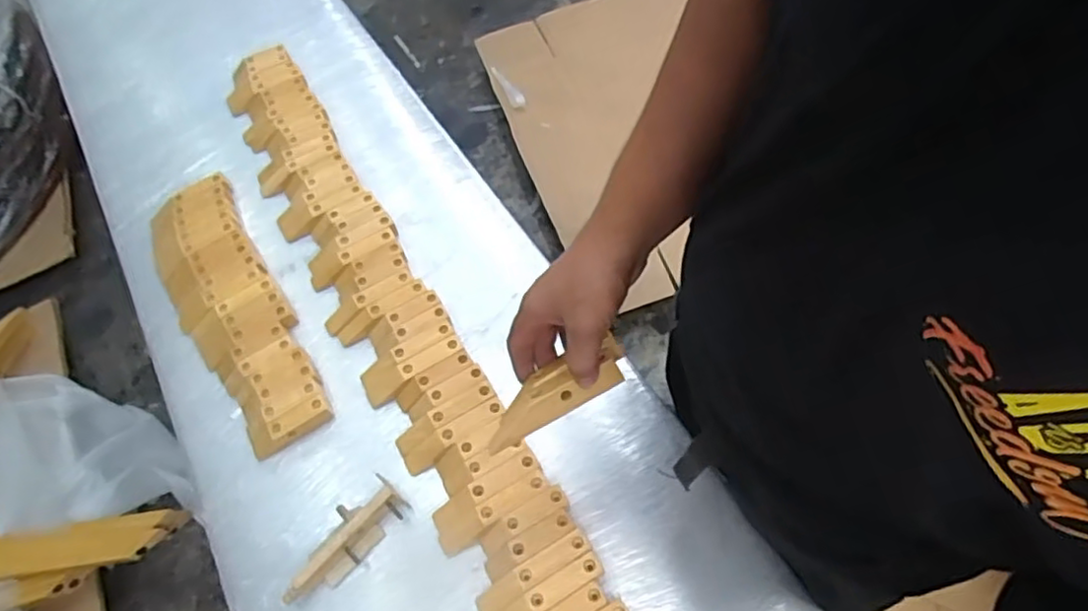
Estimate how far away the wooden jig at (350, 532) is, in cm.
69.3
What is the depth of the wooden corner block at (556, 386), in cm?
56.1
